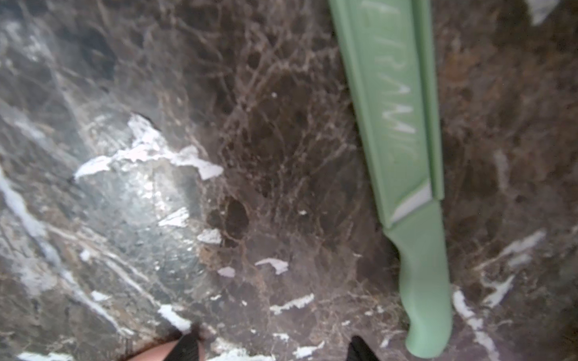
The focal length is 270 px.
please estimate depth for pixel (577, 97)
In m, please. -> The camera is 0.085 metres from pixel (577, 97).
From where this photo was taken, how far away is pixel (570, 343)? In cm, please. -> It's roughly 16.1 centimetres from the lens.
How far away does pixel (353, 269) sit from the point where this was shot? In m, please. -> Roughly 0.107 metres.
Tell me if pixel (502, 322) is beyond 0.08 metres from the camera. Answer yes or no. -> Yes.
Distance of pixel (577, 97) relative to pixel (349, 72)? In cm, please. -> It comes to 7.0 centimetres.
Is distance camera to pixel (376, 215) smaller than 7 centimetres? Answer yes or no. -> No.
